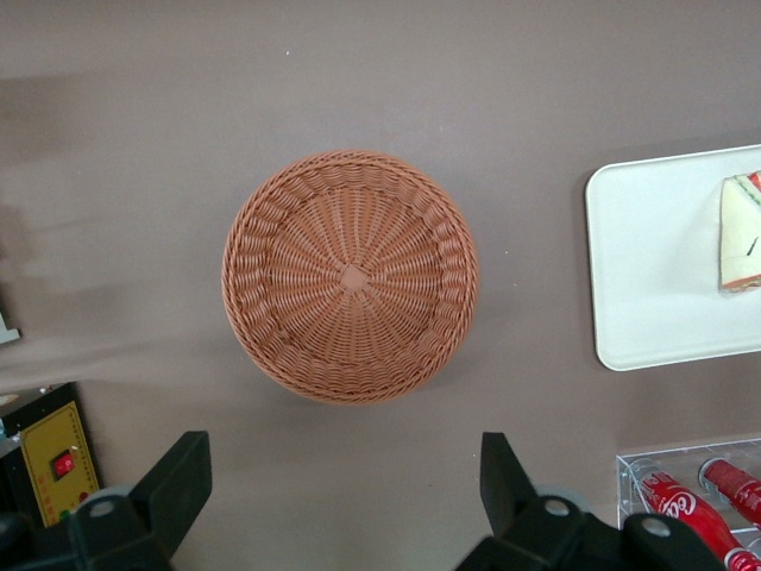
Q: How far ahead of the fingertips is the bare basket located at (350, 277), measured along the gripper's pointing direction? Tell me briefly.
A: Still 16.2 inches.
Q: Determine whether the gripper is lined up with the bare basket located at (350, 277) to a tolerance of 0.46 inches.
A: No.
